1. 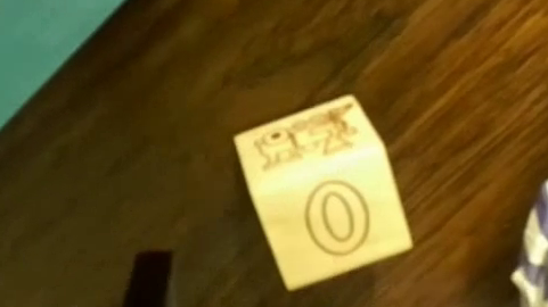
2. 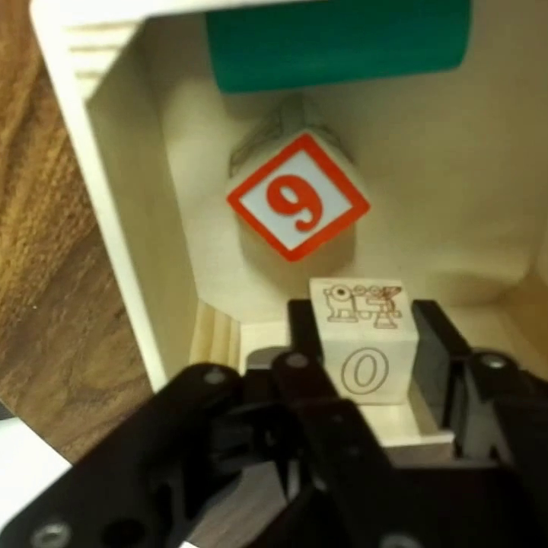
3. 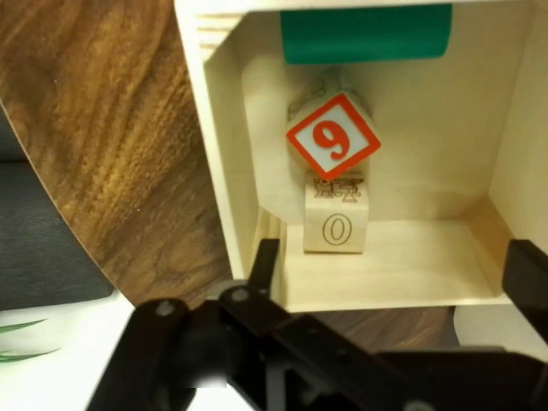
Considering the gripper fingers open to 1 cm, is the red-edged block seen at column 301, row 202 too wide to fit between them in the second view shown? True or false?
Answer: true
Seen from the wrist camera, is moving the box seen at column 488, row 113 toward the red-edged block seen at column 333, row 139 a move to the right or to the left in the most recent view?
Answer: left
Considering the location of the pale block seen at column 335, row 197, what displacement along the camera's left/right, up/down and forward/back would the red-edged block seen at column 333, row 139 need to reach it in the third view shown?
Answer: right: 0.3 cm, then down: 2.4 cm, then forward: 2.7 cm
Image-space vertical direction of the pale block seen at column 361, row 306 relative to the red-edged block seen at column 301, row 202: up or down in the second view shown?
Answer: down
